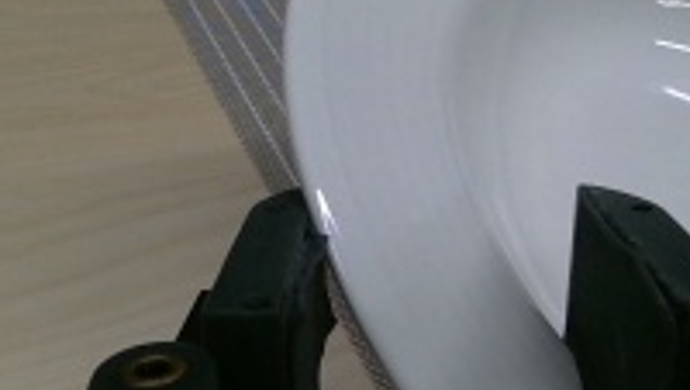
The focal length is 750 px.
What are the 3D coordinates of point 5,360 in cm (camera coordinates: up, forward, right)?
(-4.7, 21.7, -9.6)

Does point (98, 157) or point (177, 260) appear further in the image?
point (98, 157)

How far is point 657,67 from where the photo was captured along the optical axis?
0.181 metres

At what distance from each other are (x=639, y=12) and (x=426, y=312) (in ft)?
0.400

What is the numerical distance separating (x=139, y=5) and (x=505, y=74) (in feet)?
0.789

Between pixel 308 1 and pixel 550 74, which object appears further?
pixel 550 74

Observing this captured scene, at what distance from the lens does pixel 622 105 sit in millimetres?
173

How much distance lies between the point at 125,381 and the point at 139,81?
0.261m

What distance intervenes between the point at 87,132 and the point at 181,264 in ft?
0.227

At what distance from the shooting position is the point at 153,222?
0.871 feet

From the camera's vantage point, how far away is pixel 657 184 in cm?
16.5

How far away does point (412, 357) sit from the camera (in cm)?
8.8

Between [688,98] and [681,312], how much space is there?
0.419 ft

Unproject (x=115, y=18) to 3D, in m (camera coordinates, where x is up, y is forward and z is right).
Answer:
(0.078, 0.339, -0.101)

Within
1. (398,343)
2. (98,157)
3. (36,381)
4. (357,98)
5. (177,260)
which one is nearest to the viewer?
(398,343)

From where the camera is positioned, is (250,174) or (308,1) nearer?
(308,1)

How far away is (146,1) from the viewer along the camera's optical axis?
0.355 metres

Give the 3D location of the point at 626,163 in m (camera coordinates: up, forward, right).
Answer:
(0.007, 0.165, 0.063)

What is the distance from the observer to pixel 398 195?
10.0cm

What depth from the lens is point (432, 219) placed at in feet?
0.326

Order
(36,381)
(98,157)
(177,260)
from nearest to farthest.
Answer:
(36,381)
(177,260)
(98,157)

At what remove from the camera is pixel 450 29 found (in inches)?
5.29
